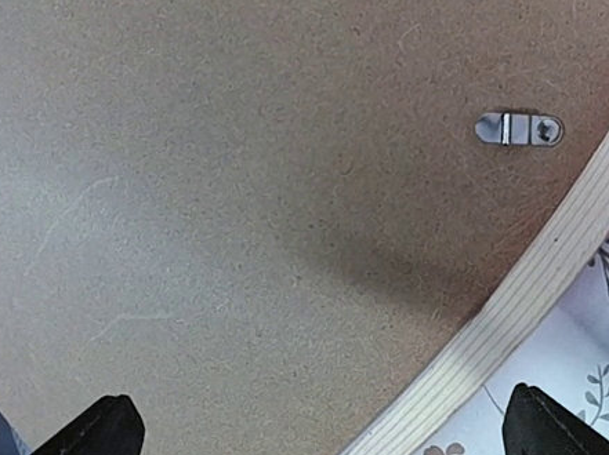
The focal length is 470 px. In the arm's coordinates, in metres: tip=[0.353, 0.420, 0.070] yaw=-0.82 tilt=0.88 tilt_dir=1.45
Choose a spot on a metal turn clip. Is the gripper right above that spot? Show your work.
Metal turn clip: at (496, 127)
Where the gripper would land: (419, 378)
Offset right in the picture ~ 0.029 m
Offset up in the picture ~ 0.071 m
Picture right, in the arm's axes = (cos(yaw), sin(yaw)) = (cos(-0.82), sin(-0.82)) = (0.682, -0.731)
Picture up, in the arm's axes = (-sin(yaw), cos(yaw)) = (0.731, 0.682)
Move = offset right * picture right + offset up * picture up = 0.029 * (0.682, -0.731) + 0.071 * (0.731, 0.682) = (0.072, 0.027) m
Target = tip + move = (0.353, 0.420) + (0.072, 0.027) = (0.425, 0.447) m
Length of the move = sqrt(0.072**2 + 0.027**2) = 0.077 m
Lined up (within 0.02 m)? 0.077 >= 0.02, so no
